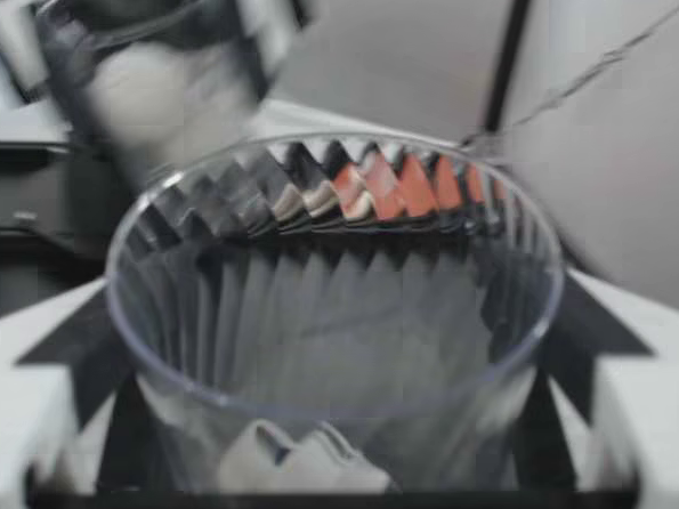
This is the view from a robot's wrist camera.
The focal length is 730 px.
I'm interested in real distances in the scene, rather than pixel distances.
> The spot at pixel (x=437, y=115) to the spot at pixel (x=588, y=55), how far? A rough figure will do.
My estimate is 238 mm.
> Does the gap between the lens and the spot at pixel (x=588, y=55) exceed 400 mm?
Yes
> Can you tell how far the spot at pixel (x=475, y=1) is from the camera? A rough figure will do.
Roughly 862 mm.
